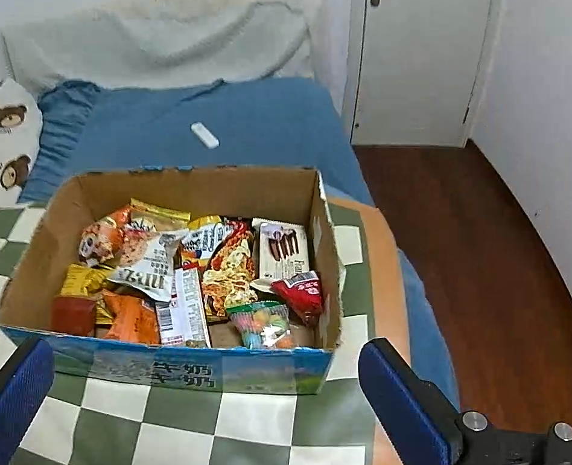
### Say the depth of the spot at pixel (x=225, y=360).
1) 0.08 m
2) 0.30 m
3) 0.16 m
2) 0.30 m

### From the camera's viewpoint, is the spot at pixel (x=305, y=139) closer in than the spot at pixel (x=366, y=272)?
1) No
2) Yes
1) No

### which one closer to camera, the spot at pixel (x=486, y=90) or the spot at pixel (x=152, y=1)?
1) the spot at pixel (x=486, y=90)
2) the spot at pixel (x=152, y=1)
2) the spot at pixel (x=152, y=1)

